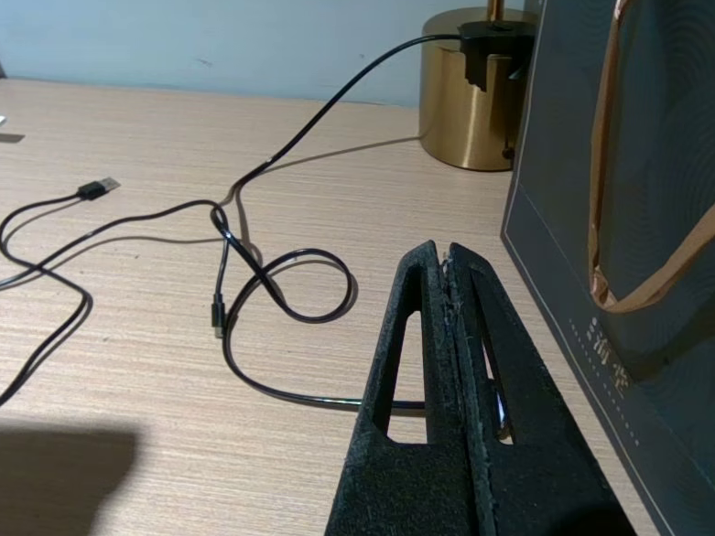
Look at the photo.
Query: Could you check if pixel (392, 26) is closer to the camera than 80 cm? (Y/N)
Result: Y
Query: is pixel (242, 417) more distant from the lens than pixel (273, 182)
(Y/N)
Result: N
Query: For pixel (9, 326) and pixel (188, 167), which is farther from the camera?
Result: Pixel (188, 167)
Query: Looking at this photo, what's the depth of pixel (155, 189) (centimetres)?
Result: 52.3 cm
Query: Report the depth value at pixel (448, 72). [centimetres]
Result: 50.3 cm
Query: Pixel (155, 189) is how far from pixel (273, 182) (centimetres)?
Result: 10.0 cm
